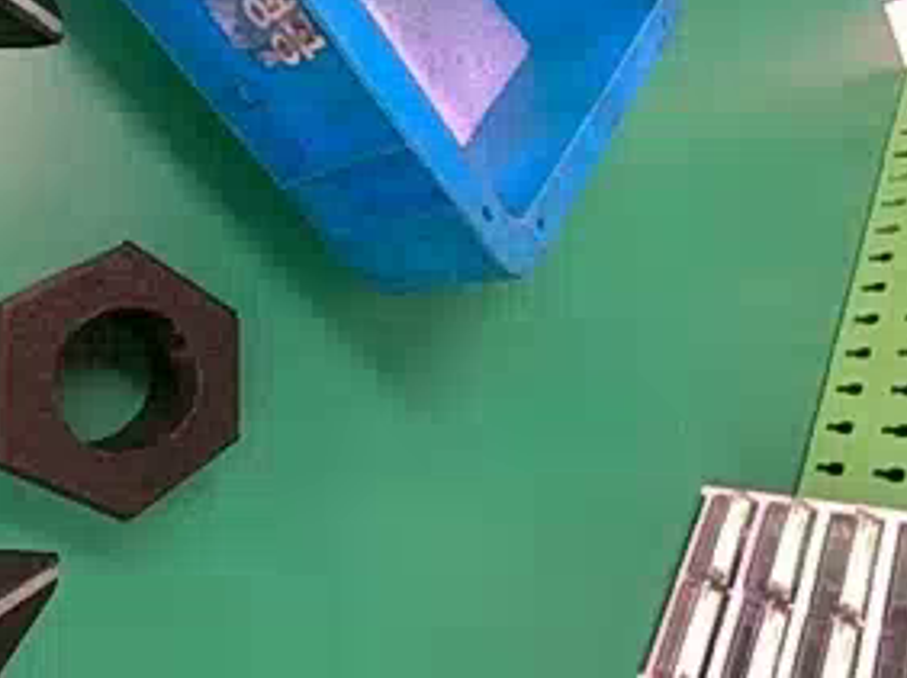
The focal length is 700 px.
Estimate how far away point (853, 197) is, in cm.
85.8
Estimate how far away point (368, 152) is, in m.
0.288
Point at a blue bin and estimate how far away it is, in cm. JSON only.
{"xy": [419, 43], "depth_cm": 39.7}
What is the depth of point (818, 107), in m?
0.812
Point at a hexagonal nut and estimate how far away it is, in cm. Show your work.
Pixel: (114, 473)
Edge pixels: (102, 255), (102, 512)
Size in the image = 512 - 255 = 257 px
True size ≈ 8.7 cm
Depth = focal length * true size / size in the image = 700 * 8.7 / 257 = 23.7 cm
